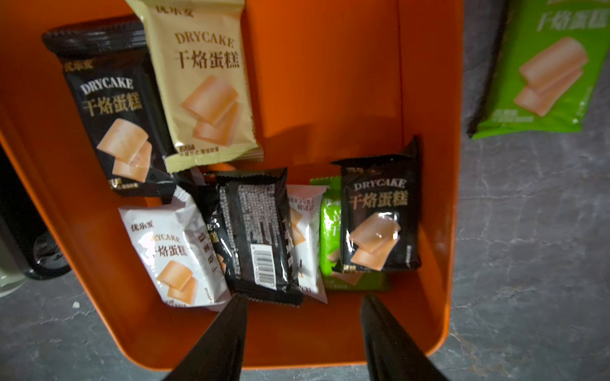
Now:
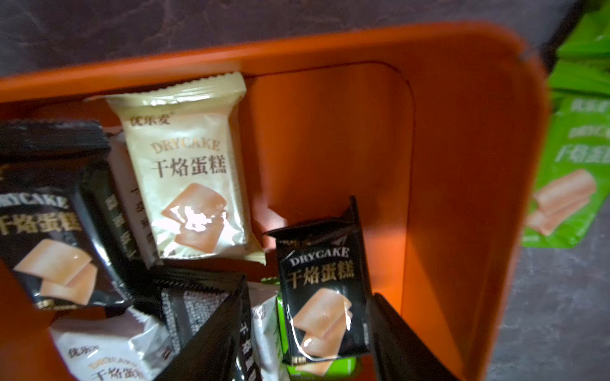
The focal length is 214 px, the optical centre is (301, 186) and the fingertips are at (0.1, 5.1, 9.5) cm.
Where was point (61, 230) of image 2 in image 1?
[128, 110]
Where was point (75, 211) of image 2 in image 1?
[138, 91]
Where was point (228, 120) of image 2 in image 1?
[238, 18]
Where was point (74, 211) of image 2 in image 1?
[137, 91]
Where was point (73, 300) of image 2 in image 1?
[135, 178]
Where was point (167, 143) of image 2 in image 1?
[189, 34]
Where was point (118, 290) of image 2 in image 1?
[167, 169]
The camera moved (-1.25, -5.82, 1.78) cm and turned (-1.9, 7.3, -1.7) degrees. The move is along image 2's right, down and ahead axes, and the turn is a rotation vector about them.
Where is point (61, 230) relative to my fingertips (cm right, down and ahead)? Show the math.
Same point in image 1: (128, 110)
Lens distortion: small
With the camera's turn undone = (128, 110) rotated by (1.9, -7.3, 1.7) degrees = (77, 86)
Shift in y = 86 - 230 = -144 px
Pixels from centre = 86 - 186 = -100 px
Depth = (focal length × move down - pixels from centre × move ahead) / shift = (214 × (-5.82) - (-100) × 1.78) / (-144) = (-1245.48 - (-178)) / (-144) = -1067.48 / (-144) = 7.4 cm
Right of the camera = (x - centre x) × depth / focal length = (61 - 301) × 7.4 / 214 = -8.3 cm
Down from the camera = (y - centre y) × depth / focal length = (230 - 186) × 7.4 / 214 = 1.5 cm
From the fingertips = (right, down, depth) - fingertips = (-8.3, 1.5, 7.4) - (0.1, 5.1, 9.5) = (-8.4, -3.6, -2.1) cm
Would closing now pinch that exact spot? no
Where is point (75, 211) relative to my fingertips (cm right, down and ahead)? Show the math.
Same point in image 1: (138, 91)
Lens distortion: small
With the camera's turn undone = (138, 91) rotated by (1.9, -7.3, 1.7) degrees = (90, 65)
Shift in y = 65 - 211 = -146 px
Pixels from centre = 65 - 186 = -121 px
Depth = (focal length × move down - pixels from centre × move ahead) / shift = (214 × (-5.82) - (-121) × 1.78) / (-146) = (-1245.48 - (-215.38)) / (-146) = -1030.1 / (-146) = 7.1 cm
Right of the camera = (x - centre x) × depth / focal length = (75 - 301) × 7.1 / 214 = -7.5 cm
Down from the camera = (y - centre y) × depth / focal length = (211 - 186) × 7.1 / 214 = 0.8 cm
From the fingertips = (right, down, depth) - fingertips = (-7.5, 0.8, 7.1) - (0.1, 5.1, 9.5) = (-7.6, -4.3, -2.4) cm
Would closing now pinch that exact spot? no
